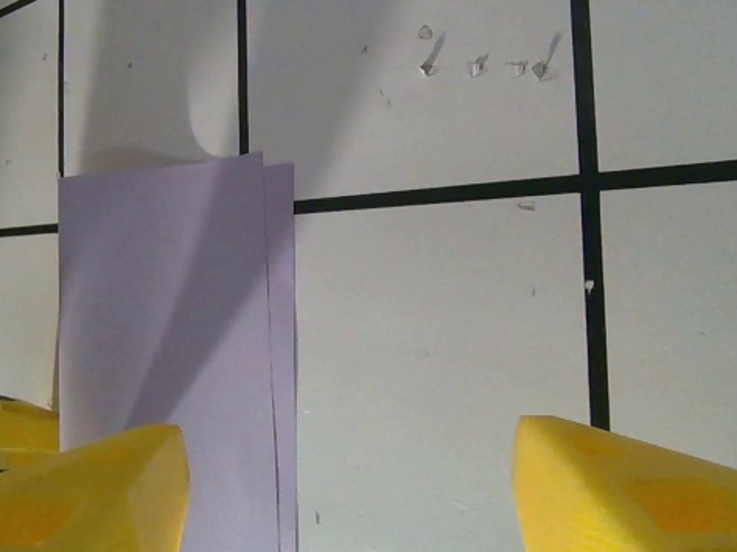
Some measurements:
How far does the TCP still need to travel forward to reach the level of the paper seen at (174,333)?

9.9 centimeters

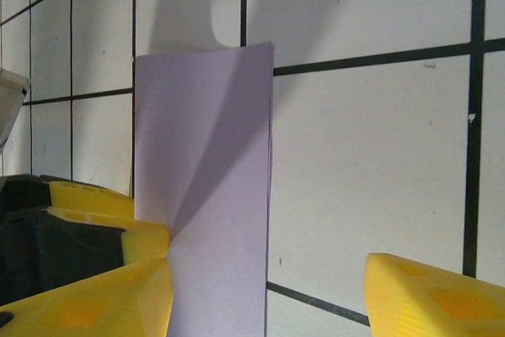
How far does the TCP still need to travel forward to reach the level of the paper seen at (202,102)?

11.4 centimeters

